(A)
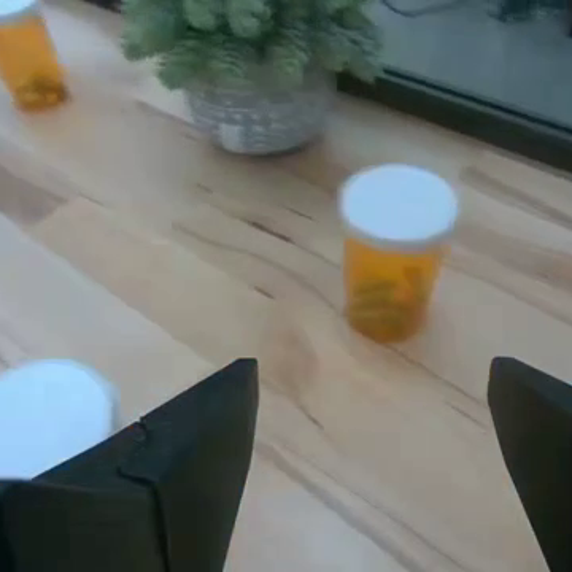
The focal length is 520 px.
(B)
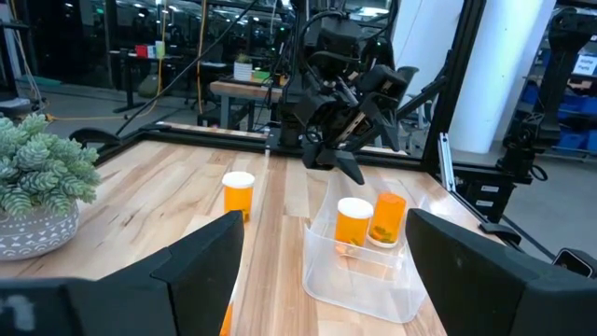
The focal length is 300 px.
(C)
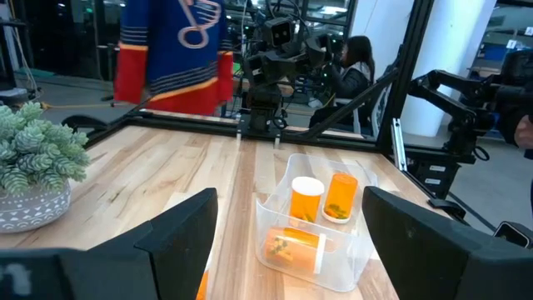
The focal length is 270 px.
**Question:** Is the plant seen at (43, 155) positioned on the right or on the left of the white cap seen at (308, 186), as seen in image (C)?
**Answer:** left

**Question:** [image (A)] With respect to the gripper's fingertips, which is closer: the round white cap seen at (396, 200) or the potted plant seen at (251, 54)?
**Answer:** the round white cap

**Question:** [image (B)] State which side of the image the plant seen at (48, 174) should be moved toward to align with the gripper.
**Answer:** right

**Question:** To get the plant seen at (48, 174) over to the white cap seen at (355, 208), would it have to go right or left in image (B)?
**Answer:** right

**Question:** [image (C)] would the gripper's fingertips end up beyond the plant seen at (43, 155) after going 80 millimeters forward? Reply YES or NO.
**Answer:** NO

